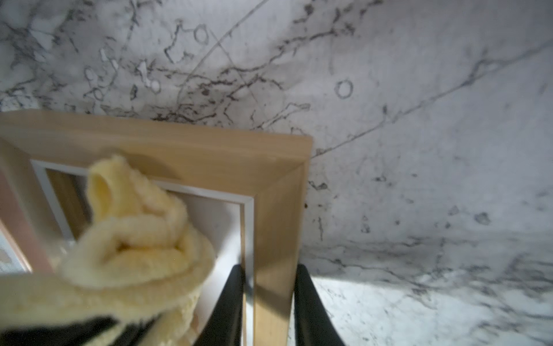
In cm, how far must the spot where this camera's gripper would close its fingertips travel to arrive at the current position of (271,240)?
3.4

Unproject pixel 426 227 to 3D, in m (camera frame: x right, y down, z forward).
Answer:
(0.061, 0.021, 0.076)

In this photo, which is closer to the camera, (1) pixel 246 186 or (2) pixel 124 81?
(1) pixel 246 186

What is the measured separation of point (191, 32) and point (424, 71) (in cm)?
7.9

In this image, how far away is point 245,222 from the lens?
6.8cm

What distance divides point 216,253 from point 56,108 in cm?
10.8

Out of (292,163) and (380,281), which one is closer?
(292,163)

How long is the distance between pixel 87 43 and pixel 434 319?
19.2 cm

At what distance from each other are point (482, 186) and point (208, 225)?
107 mm

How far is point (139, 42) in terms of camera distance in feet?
0.249

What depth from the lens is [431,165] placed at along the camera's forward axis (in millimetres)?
67

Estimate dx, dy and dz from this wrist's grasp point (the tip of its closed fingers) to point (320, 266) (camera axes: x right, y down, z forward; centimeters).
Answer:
(2.5, -0.5, 0.1)

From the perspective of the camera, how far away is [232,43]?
6.9 centimetres

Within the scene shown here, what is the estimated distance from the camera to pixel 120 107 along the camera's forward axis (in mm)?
89

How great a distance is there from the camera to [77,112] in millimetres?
97

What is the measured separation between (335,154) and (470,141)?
4.1cm

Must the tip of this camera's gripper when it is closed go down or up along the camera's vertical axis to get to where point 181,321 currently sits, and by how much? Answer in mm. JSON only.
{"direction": "down", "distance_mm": 23}

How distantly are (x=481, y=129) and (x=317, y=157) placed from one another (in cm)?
5.1

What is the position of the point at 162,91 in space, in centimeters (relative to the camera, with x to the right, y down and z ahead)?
(-4.5, -3.0, 8.1)

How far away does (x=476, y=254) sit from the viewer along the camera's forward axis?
0.075m

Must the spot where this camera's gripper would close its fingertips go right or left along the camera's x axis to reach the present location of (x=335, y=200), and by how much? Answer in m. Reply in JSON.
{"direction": "right", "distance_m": 0.027}

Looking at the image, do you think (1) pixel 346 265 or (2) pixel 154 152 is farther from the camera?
(1) pixel 346 265

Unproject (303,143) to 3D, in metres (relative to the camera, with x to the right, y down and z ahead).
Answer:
(0.012, -0.009, 0.072)

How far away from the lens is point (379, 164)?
0.072 meters

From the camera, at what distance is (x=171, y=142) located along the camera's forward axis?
0.072 metres
